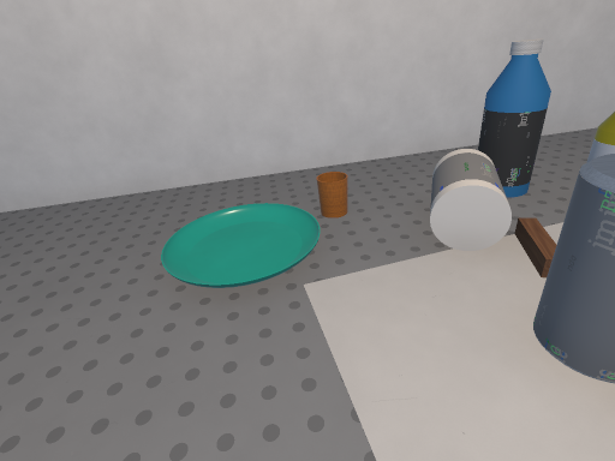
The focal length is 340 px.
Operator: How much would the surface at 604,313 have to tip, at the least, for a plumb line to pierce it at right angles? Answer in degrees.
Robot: 90
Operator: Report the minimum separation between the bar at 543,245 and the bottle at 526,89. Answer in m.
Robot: 0.093
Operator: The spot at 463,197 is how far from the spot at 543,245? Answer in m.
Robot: 0.079
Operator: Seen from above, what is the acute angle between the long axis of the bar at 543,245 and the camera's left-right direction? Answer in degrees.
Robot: 77
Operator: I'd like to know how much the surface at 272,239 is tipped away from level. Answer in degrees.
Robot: 0
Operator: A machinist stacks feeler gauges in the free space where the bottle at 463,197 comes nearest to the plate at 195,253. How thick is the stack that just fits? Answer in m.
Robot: 0.110
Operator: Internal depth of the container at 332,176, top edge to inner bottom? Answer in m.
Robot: 0.040
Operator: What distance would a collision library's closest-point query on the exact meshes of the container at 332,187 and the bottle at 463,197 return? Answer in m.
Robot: 0.097
